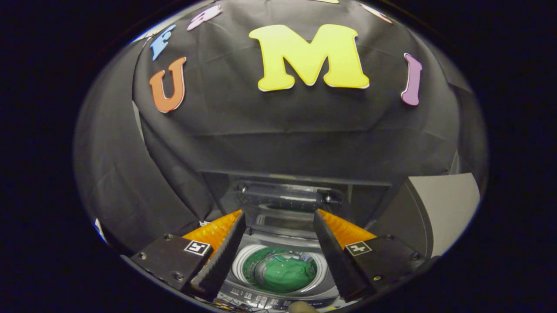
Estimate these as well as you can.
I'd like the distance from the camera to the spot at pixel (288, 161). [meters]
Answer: 0.539 meters
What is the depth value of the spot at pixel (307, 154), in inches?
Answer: 20.2 inches
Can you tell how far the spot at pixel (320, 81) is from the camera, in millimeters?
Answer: 352 millimeters
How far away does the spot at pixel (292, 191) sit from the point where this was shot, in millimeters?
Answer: 216 millimeters
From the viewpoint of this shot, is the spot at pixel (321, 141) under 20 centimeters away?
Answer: No
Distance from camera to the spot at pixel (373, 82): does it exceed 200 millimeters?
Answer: Yes
